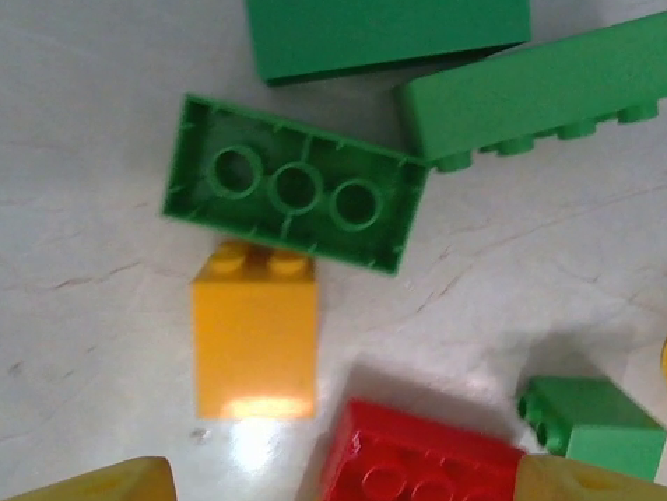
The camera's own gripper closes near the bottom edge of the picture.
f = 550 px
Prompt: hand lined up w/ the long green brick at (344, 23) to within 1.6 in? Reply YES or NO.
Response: NO

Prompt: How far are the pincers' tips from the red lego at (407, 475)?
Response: 3.2 in

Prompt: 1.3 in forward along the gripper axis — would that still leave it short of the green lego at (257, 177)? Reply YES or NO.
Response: YES

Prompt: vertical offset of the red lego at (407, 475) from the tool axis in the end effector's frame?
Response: Down 2.2 in

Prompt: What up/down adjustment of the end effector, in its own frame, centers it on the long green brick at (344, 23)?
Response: Up 2.7 in

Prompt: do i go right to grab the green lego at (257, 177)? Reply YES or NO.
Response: NO

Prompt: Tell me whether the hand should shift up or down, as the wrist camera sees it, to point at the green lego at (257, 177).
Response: Up

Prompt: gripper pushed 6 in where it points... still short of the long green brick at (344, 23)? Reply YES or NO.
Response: NO

